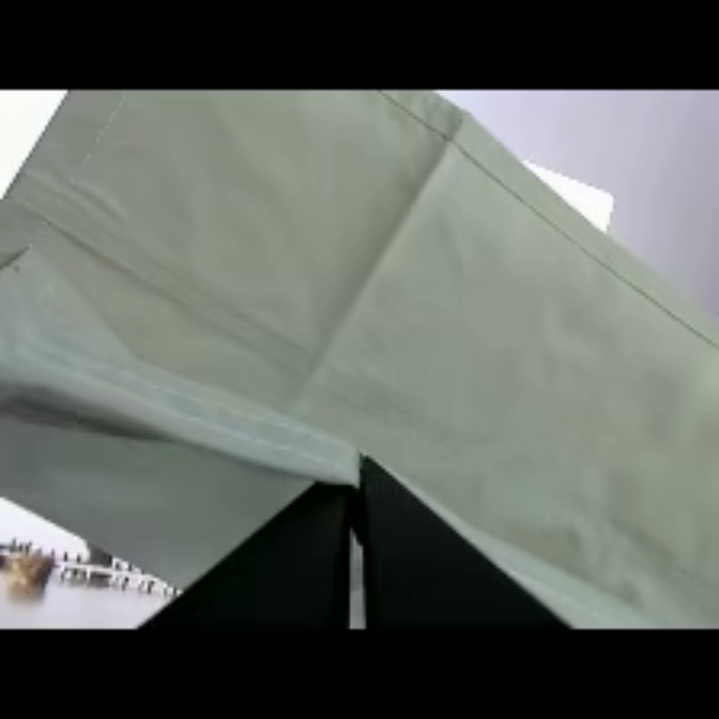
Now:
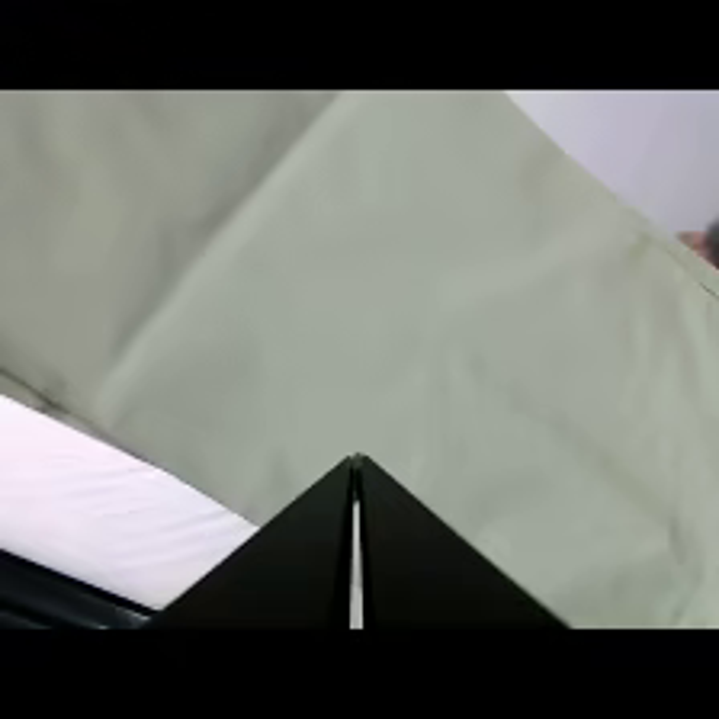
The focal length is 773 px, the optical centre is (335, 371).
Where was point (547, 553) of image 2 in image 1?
out of view
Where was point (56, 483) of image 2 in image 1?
out of view
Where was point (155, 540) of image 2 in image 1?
out of view
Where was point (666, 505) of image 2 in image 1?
out of view
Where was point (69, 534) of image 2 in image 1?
out of view
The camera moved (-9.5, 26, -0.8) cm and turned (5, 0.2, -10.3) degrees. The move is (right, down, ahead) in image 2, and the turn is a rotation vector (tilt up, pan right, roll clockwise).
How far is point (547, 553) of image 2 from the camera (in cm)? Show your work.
Match in image 1: out of view, so can't triangulate
Depth by eye ≈ 36.3 cm
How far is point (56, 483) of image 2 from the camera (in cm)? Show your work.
Match in image 1: out of view, so can't triangulate
Depth by eye ≈ 30.4 cm
